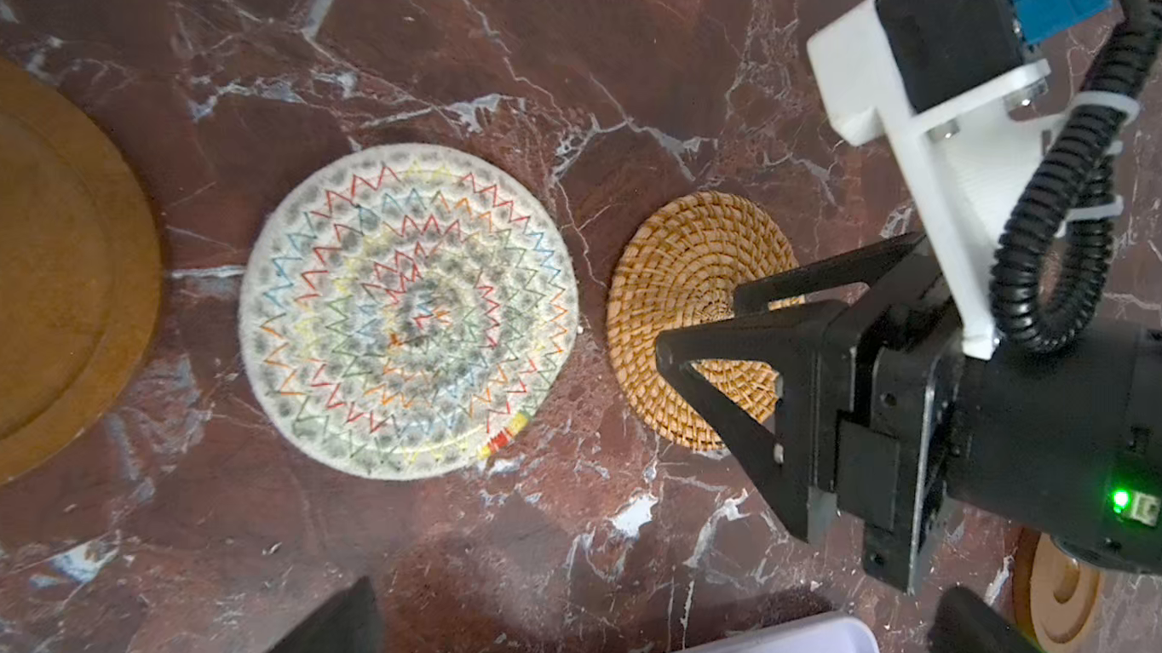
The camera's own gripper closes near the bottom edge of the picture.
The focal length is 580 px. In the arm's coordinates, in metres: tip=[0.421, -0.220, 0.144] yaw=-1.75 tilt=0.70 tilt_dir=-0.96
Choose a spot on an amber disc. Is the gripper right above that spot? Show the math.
Amber disc: pixel (0, 277)
Spot straight below the gripper: (465, 452)
Gap right in the image ≈ -0.113 m
Gap up in the image ≈ 0.056 m
Image right, in the arm's axes = (cos(yaw), sin(yaw)) = (cos(-1.75), sin(-1.75)) = (-0.178, -0.984)
Image up, in the arm's axes = (-sin(yaw), cos(yaw)) = (0.984, -0.178)
Move = gap right × image right + gap up × image up = -0.113 × (-0.178, -0.984) + 0.056 × (0.984, -0.178) = (0.075, 0.101) m
Target = tip + move = (0.421, -0.220) + (0.075, 0.101) = (0.496, -0.119) m
Distance to move = √(0.075² + 0.101²) = 0.126 m
Lined up (within 0.02 m)? 0.126 ≥ 0.02, so no
